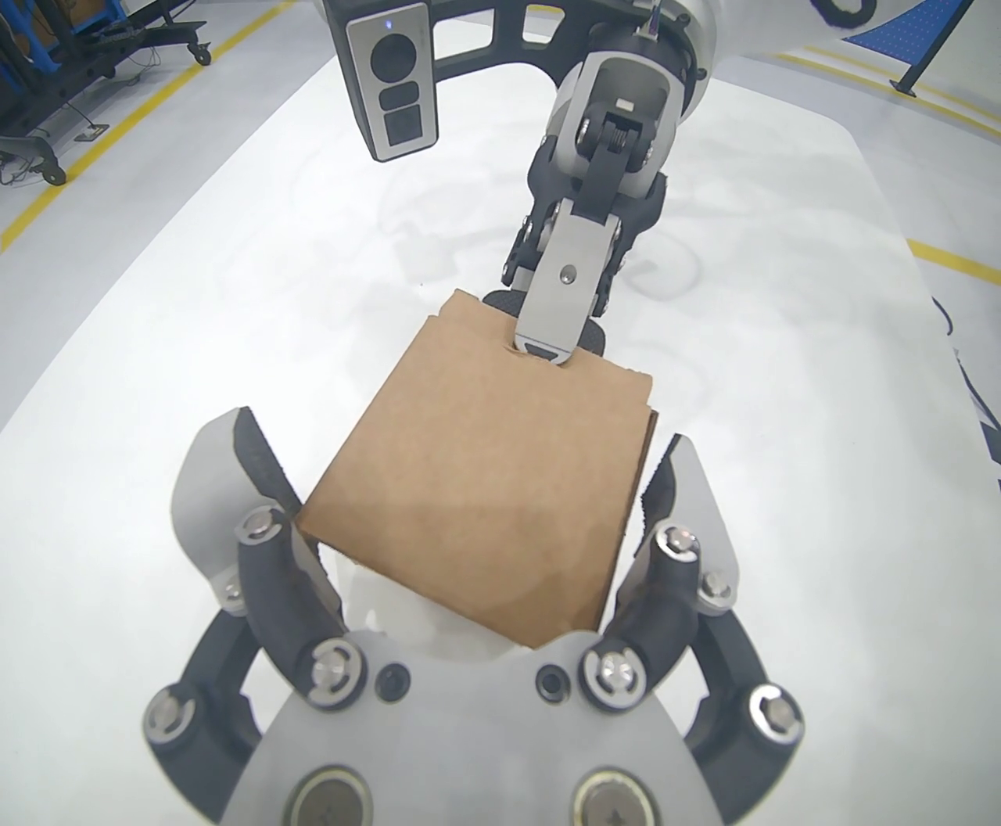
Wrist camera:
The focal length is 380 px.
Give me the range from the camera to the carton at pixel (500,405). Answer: 0.116 m.
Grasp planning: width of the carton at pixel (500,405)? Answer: 0.082 m.
